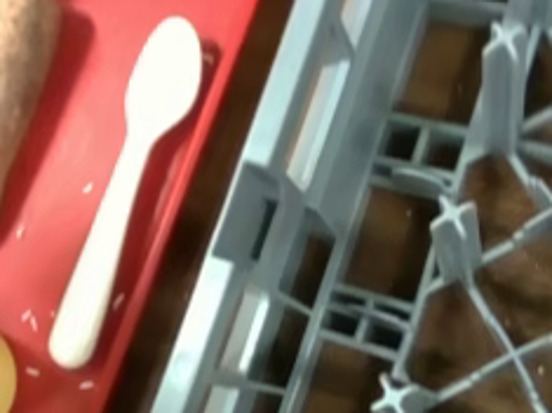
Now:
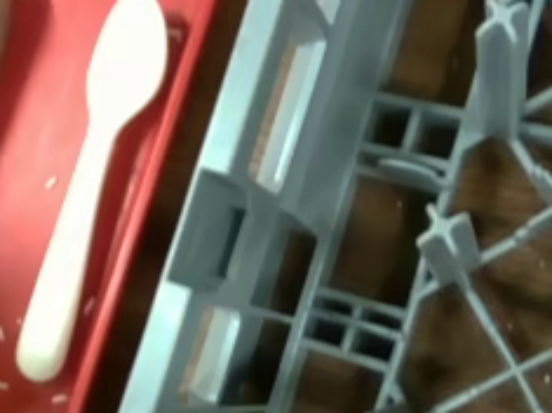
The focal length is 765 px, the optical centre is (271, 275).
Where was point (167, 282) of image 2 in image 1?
[212, 257]
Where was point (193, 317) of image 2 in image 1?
[232, 291]
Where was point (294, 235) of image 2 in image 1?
[313, 239]
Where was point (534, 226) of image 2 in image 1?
[529, 228]
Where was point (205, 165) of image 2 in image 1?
[248, 157]
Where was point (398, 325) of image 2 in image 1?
[407, 316]
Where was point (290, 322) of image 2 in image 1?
[308, 314]
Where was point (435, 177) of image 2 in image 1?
[442, 185]
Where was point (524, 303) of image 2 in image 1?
[520, 303]
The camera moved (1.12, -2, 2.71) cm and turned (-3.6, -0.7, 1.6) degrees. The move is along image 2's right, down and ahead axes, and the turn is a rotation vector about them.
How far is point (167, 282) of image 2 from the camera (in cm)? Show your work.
Same point in image 1: (212, 257)
Lens distortion: small
Corrected for the turn = (212, 257) rotated by (3.6, 0.7, -1.6) degrees = (220, 210)
Disparity in y = 210 − 282 = -72 px
Pixels from centre = 210 − 275 = -65 px
Depth = (focal length × move down − pixels from centre × move ahead) / disparity = (765 × (-2) − (-65) × 2.71) / (-72) = (-1530 − (-176.15)) / (-72) = -1353.85 / (-72) = 18.8 cm
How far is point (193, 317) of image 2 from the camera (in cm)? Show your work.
Same point in image 1: (232, 291)
Lens distortion: small
Corrected for the turn = (232, 291) rotated by (3.6, 0.7, -1.6) degrees = (241, 244)
Disparity in y = 244 − 317 = -73 px
Pixels from centre = 244 − 275 = -31 px
Depth = (focal length × move down − pixels from centre × move ahead) / disparity = (765 × (-2) − (-31) × 2.71) / (-73) = (-1530 − (-84.01)) / (-73) = -1445.99 / (-73) = 19.8 cm
